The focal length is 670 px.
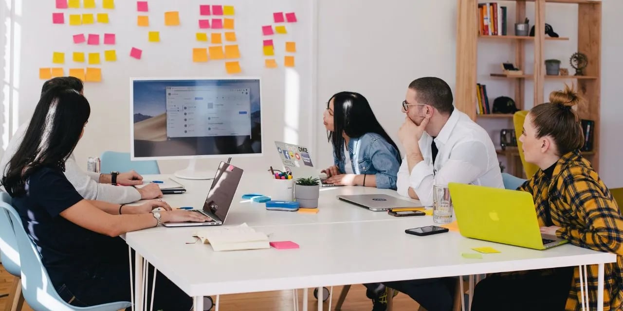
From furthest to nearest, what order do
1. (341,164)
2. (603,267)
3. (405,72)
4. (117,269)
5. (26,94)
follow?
(405,72)
(26,94)
(341,164)
(117,269)
(603,267)

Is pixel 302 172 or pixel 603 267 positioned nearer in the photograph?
pixel 603 267

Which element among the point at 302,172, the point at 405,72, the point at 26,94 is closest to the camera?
the point at 302,172

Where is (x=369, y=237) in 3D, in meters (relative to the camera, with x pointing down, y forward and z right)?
(0.23, 1.88, 0.16)

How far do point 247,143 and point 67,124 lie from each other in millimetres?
1454

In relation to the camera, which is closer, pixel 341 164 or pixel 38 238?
pixel 38 238

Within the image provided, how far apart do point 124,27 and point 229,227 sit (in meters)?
2.90

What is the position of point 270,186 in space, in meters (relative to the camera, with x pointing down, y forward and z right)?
(0.14, 3.02, -0.19)

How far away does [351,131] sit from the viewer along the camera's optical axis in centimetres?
338

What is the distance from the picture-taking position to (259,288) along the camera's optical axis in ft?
4.60

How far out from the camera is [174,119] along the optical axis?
3.21 meters

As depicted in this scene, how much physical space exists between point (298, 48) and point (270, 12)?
1.07 feet

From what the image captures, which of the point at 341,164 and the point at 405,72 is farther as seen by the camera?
the point at 405,72

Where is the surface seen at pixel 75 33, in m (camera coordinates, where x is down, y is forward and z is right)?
(-0.81, 4.40, -1.56)

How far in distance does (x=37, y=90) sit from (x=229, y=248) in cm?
318

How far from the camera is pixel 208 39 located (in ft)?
15.3

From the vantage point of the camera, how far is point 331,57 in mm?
4957

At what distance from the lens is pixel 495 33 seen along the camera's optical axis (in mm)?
5102

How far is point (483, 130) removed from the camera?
2602 millimetres

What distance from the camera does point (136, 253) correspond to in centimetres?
179

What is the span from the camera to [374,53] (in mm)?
5082

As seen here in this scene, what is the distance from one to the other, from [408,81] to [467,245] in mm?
3515

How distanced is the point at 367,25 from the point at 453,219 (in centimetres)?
311
